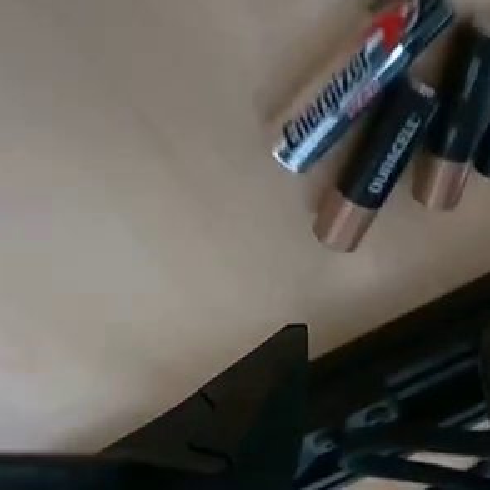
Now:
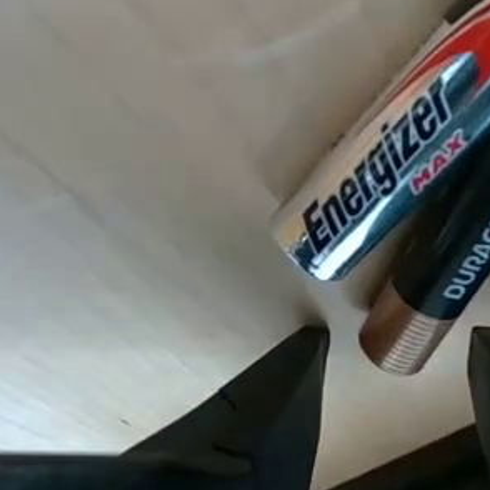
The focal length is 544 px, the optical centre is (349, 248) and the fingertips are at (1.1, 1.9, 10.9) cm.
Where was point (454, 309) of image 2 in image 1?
[376, 200]
